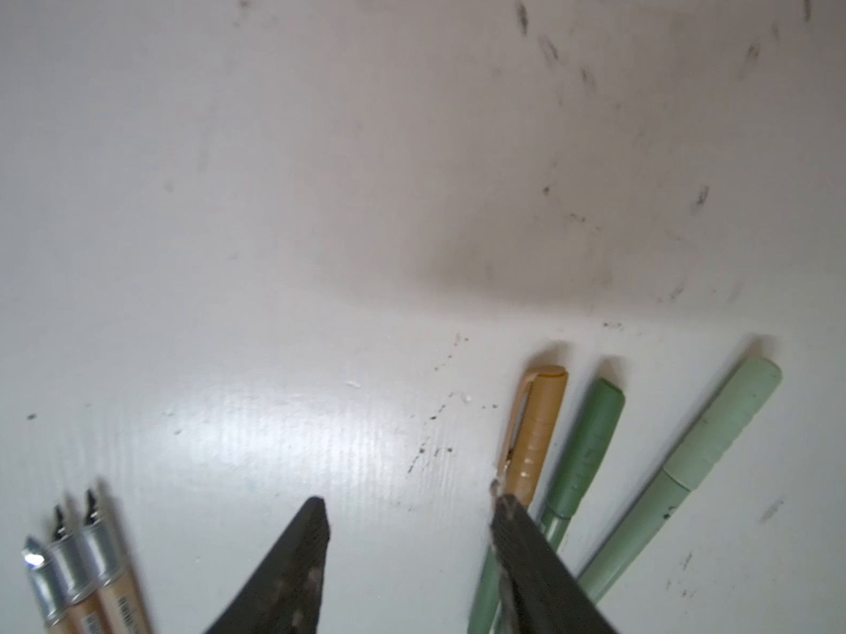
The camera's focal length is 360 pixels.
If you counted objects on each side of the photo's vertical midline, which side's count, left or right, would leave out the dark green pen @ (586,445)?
Left

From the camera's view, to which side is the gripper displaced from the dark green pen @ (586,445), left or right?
Left

